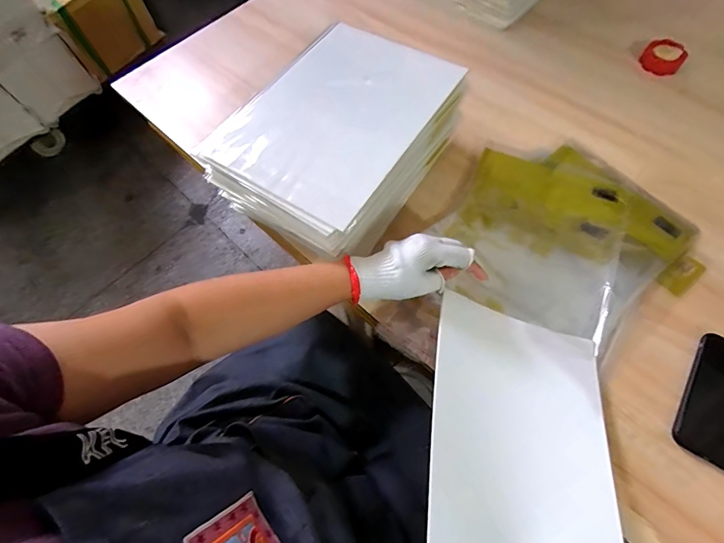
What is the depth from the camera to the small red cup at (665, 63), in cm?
68.2
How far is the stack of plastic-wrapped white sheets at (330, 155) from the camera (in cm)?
55.2
